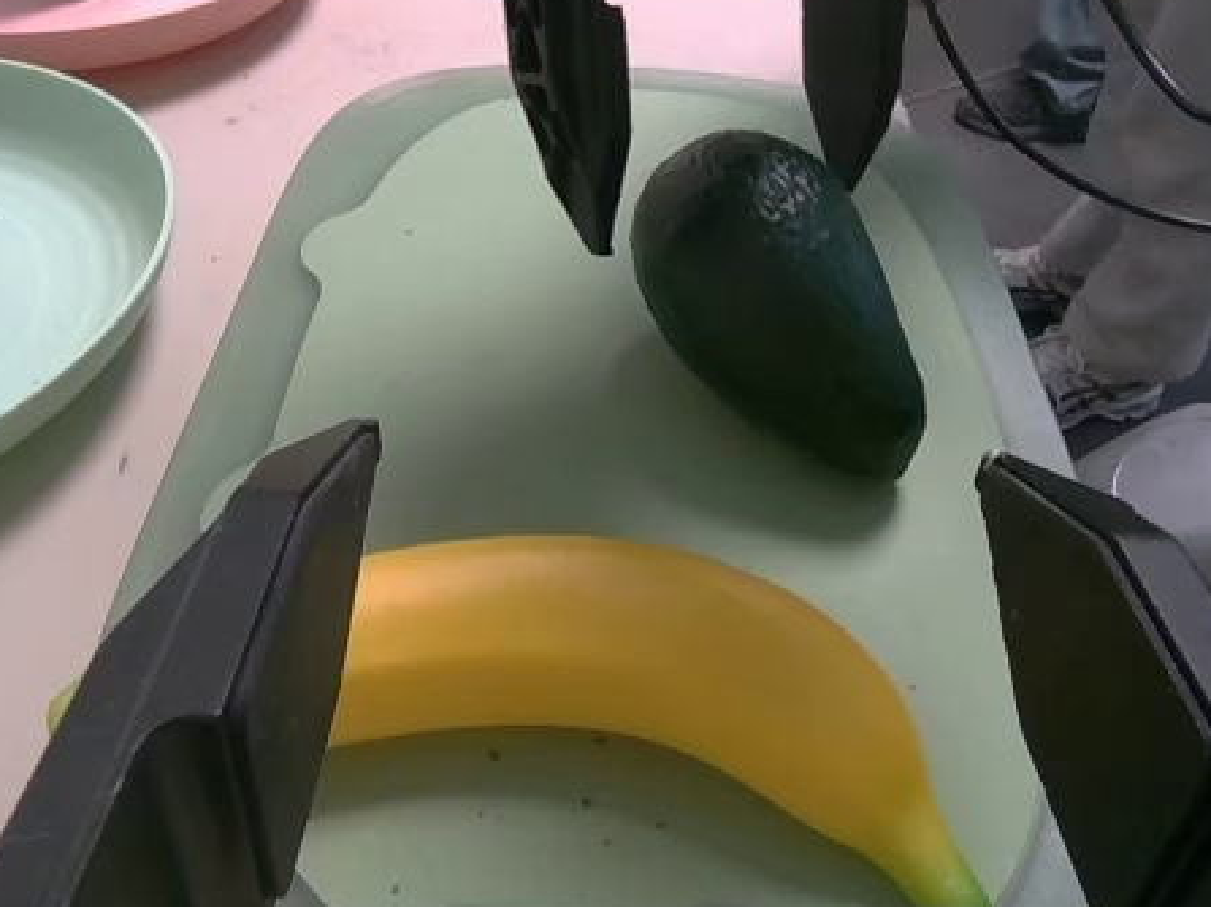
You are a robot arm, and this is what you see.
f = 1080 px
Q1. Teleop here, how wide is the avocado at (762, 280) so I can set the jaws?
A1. About 5.4 centimetres, judging by the image.

